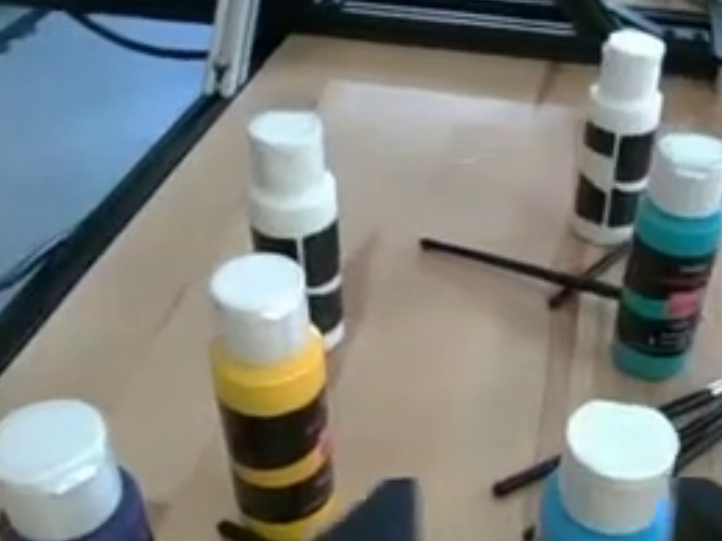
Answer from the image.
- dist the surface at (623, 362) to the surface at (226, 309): 7.3 inches
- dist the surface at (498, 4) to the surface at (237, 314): 19.0 inches
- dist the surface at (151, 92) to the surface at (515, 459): 96.3 inches
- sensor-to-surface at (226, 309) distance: 10.1 inches
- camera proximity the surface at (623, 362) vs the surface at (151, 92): The surface at (623, 362)
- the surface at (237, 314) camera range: 10.1 inches
